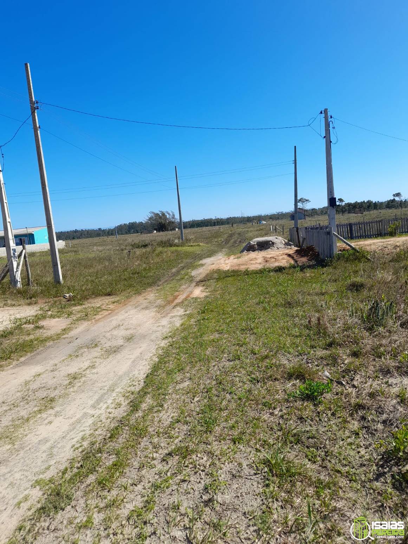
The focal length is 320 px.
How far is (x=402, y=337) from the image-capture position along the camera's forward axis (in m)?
4.71

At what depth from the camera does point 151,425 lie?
334 centimetres

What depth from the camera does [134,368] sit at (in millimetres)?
4875

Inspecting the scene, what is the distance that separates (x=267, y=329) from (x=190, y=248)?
23.0 m

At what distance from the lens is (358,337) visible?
4867 millimetres

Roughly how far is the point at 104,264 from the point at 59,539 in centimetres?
1716

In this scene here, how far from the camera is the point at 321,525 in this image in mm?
2121

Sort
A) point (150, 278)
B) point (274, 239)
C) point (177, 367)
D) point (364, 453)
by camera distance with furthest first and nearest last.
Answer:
point (274, 239)
point (150, 278)
point (177, 367)
point (364, 453)

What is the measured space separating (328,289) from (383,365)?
4379 millimetres

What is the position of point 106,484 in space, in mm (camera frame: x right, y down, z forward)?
(-796, 1734, 2576)

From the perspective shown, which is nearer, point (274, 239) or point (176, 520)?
point (176, 520)

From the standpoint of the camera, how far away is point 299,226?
48.6 meters

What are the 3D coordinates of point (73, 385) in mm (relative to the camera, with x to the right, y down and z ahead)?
(-1845, 1604, 4473)

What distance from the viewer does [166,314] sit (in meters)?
8.08

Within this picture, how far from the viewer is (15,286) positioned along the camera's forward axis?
38.1 ft

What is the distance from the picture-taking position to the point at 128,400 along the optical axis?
3896 millimetres

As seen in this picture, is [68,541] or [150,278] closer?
[68,541]

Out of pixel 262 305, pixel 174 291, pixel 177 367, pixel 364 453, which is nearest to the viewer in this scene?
pixel 364 453

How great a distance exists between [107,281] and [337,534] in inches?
478

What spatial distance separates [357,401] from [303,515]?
4.88 ft

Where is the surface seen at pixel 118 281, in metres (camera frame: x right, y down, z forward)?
(-3.57, 0.39, 13.23)

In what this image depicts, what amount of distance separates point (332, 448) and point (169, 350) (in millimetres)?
3217

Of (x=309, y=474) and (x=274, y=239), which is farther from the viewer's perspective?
(x=274, y=239)
